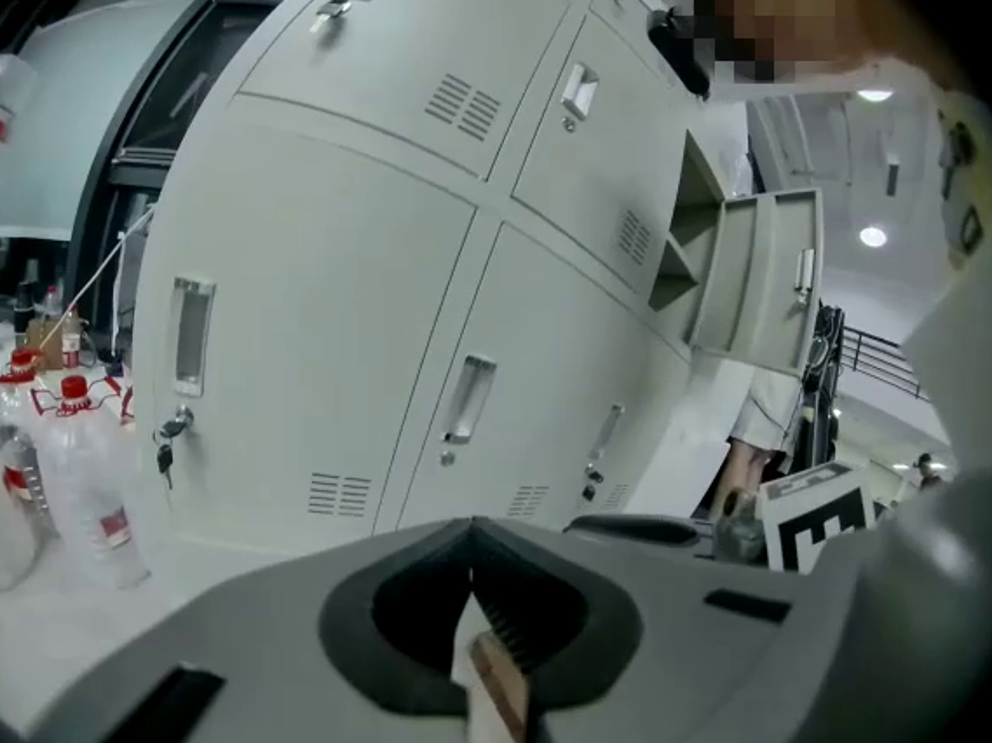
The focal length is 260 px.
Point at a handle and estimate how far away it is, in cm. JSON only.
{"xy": [478, 370], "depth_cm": 29.1}
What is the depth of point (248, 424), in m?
0.209
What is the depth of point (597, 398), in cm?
39.1
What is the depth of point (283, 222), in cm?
17.1
